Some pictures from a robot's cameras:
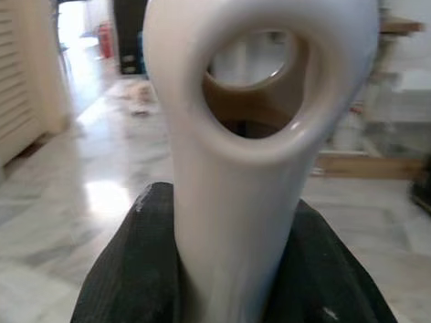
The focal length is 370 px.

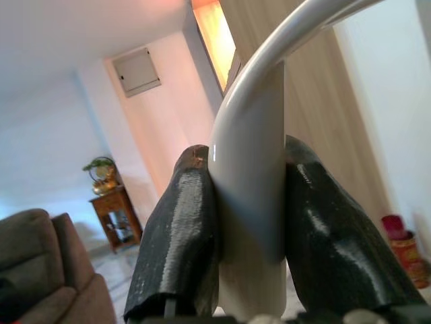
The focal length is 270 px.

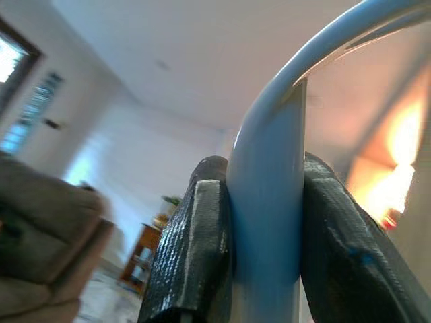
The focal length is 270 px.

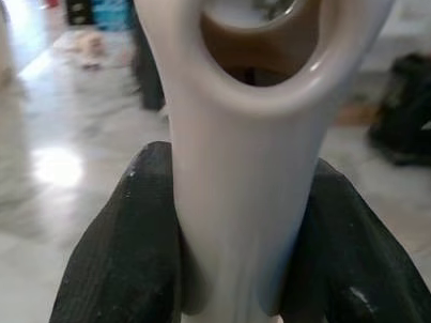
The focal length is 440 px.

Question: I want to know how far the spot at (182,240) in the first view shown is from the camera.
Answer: 0.065 m

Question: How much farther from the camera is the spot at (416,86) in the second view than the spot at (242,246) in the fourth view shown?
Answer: 0.779 m

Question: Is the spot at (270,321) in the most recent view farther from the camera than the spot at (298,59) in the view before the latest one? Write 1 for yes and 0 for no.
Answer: 1

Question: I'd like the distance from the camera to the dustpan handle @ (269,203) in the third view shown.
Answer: 0.069 m

